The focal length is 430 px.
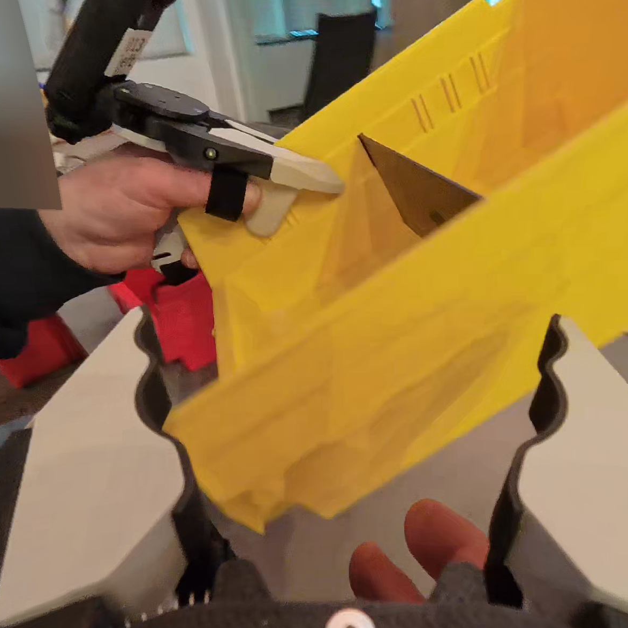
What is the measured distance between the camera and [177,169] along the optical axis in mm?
277

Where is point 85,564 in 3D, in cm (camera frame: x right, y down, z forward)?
(-3.2, 3.5, 6.1)

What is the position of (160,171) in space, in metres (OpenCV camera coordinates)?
(-0.089, -0.084, 0.273)

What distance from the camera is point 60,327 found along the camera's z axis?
5.436 ft

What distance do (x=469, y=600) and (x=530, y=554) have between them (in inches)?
0.68

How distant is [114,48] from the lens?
25.9cm

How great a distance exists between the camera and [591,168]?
0.121 m

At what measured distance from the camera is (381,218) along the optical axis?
32.6 cm

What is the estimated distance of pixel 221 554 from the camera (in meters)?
0.292

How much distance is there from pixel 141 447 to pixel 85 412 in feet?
0.057

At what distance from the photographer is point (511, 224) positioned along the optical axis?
12.5 cm

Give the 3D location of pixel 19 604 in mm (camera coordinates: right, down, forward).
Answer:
(-38, 38, 57)

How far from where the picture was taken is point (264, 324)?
1.024 ft

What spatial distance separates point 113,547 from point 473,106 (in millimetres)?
333

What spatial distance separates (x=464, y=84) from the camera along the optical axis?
0.299 meters
